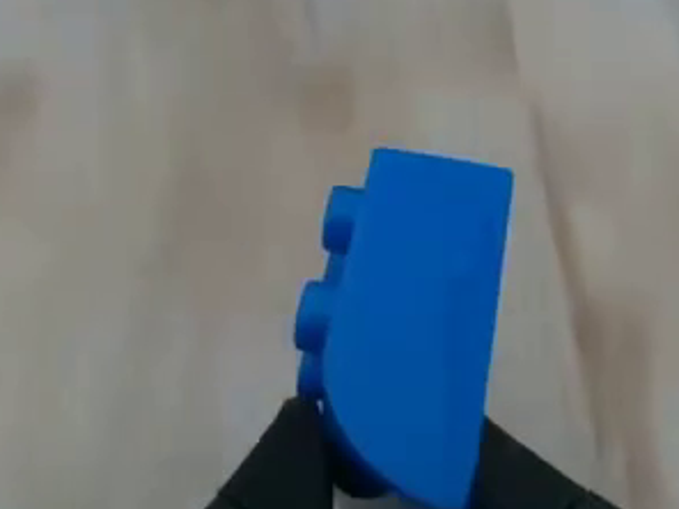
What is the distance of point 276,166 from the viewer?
18.7 cm

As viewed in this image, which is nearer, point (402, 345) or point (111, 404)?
point (402, 345)

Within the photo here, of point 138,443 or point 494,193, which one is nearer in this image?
point 494,193

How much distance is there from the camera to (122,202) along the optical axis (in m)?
0.181

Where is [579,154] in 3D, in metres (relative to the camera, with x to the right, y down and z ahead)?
(0.058, -0.024, 0.185)

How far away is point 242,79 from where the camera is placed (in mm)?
210

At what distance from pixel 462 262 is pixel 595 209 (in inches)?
3.44

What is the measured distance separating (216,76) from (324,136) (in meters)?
0.040

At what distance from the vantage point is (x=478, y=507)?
0.075 m

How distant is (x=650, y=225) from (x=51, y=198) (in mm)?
143

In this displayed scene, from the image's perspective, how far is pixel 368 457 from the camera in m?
0.083

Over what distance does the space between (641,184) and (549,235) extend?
0.091 ft

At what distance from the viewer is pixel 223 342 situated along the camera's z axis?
0.154 metres

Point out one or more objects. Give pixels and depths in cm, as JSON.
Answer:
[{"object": "blue brick", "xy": [416, 324], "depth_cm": 9.3}]

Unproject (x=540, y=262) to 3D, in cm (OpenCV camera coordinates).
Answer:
(4.4, 0.2, 16.5)

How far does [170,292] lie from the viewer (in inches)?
6.43

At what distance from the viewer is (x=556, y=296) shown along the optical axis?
159 mm

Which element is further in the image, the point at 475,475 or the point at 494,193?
the point at 494,193
